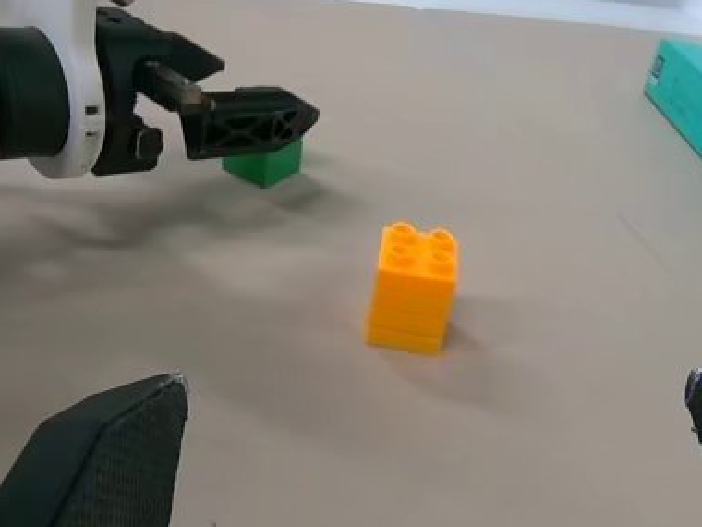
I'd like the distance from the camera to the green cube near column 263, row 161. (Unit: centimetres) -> Maybe 37.3 centimetres.
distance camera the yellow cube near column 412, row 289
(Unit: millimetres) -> I'd say 276 millimetres.
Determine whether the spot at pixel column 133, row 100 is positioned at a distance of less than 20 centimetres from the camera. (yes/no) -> no
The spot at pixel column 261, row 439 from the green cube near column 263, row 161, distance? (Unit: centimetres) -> Best guess: 17.1 centimetres.
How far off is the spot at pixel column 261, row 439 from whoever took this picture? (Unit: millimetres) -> Around 243 millimetres.
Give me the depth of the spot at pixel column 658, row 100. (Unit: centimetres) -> Looks like 56.3 centimetres.
